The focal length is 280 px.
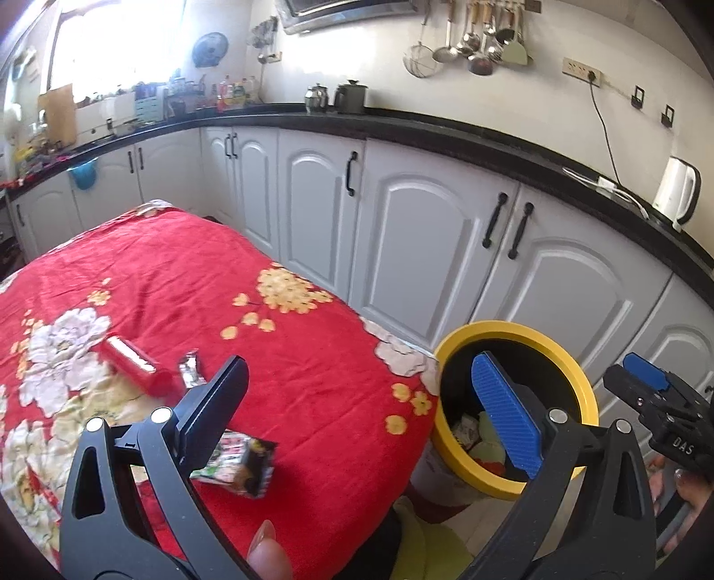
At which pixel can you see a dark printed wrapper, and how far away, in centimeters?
[241,464], 13.3 centimeters

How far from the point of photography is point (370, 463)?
0.17m

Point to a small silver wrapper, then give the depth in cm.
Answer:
[192,368], 19.9 cm

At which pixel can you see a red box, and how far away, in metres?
(134, 366), 0.171 metres

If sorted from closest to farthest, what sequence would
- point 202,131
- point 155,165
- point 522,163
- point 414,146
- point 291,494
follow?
point 291,494 < point 522,163 < point 414,146 < point 155,165 < point 202,131

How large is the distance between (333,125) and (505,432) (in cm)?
76.8

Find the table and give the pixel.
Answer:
[286, 357]

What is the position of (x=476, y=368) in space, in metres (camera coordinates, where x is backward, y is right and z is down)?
(-0.107, 0.052, 0.037)

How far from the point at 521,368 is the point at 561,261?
0.783 feet

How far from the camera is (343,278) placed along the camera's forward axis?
92.3 centimetres

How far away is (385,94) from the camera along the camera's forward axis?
1.07 metres

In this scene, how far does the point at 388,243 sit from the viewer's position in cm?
73.5

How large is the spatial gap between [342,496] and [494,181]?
0.56 m

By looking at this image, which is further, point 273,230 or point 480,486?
point 273,230

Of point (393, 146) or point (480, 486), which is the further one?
point (393, 146)

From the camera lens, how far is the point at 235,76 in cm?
150.5

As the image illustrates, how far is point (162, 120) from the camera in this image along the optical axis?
131.4 cm

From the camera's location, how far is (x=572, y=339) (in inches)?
18.46

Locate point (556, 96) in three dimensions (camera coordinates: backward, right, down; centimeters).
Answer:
(-60.9, 72.3, -67.9)

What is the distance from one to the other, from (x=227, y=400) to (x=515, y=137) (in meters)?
1.14

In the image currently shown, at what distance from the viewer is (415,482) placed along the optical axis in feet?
1.27
